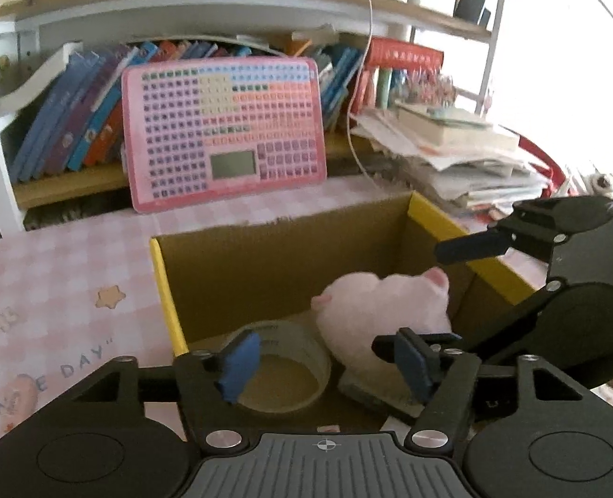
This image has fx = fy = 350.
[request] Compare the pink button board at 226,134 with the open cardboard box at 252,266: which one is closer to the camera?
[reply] the open cardboard box
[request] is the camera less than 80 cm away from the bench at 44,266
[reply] yes
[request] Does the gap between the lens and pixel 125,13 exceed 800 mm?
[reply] no
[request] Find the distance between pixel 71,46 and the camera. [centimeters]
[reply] 38.2 cm
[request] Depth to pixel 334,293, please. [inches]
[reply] 10.0 in
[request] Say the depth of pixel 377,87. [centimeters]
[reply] 70.5 cm
